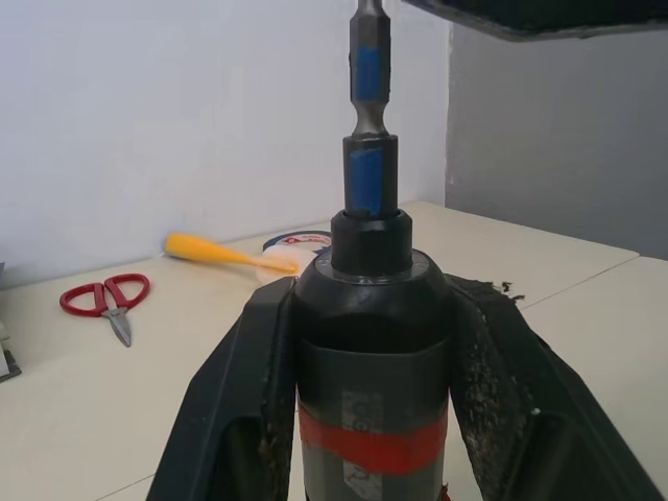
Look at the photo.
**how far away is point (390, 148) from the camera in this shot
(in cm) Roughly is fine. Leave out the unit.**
7

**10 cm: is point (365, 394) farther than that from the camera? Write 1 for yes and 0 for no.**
0

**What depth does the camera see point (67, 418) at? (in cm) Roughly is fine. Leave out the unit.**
27

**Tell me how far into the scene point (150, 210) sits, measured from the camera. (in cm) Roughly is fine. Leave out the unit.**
56

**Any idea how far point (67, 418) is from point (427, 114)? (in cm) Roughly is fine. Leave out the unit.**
72

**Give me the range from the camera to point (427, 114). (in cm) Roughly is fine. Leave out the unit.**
77

